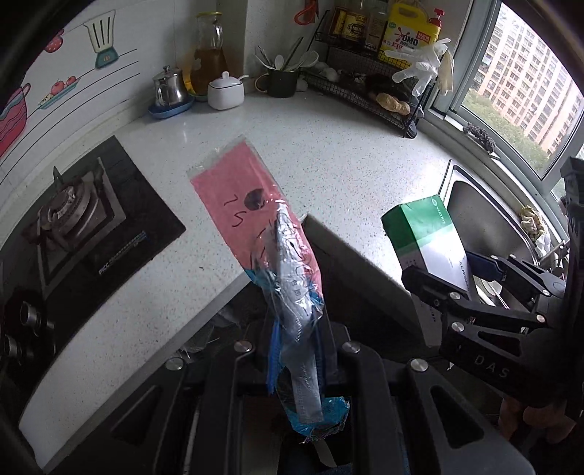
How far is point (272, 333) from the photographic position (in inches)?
3.38

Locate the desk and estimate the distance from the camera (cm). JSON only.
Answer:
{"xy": [329, 161], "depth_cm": 37.4}

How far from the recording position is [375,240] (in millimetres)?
296

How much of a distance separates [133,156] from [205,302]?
13.52 inches

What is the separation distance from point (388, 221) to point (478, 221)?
0.590 metres

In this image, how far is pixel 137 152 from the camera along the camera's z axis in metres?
0.337

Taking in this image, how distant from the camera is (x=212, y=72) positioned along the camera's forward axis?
0.418 meters

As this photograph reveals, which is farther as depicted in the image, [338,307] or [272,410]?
[272,410]

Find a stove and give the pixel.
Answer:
(73,219)

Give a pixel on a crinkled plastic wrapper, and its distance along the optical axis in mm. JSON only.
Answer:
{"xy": [256, 227], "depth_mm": 108}

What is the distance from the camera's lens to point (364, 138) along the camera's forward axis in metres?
0.442

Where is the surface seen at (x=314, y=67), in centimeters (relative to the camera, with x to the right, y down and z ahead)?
(5.8, -53.9, 51.7)

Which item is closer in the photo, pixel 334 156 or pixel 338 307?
pixel 334 156

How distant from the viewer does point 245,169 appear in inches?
4.80

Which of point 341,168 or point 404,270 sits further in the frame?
point 341,168

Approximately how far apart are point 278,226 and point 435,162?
54.3cm

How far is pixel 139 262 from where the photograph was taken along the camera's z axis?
0.228 m

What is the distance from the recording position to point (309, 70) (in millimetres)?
522

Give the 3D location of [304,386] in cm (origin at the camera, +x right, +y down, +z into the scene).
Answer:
(0.5, 6.8, 9.3)

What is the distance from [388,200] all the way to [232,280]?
10.71 inches
